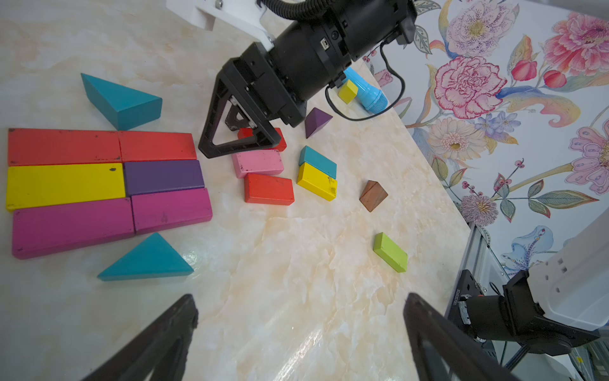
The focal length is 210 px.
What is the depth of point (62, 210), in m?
0.15
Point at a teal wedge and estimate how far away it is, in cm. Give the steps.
Pixel: (124, 99)
Opposite edges: (111, 124), (123, 86)
Span in pixels = √((123 - 111)² + (124 - 86)²) = 40 px
Physical span ≈ 3.5 cm
Distance from the camera = focal length × physical span / span in pixels = 210 × 3.5 / 40 = 18.4 cm
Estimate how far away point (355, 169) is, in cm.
39.1
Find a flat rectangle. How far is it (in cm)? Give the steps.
Pixel: (105, 184)
Opposite edges: (63, 164), (66, 203)
Span in pixels = √((66 - 63)² + (203 - 164)²) = 39 px
Physical span ≈ 2.9 cm
Distance from the camera = focal length × physical span / span in pixels = 210 × 2.9 / 39 = 15.6 cm
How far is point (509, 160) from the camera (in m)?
0.53
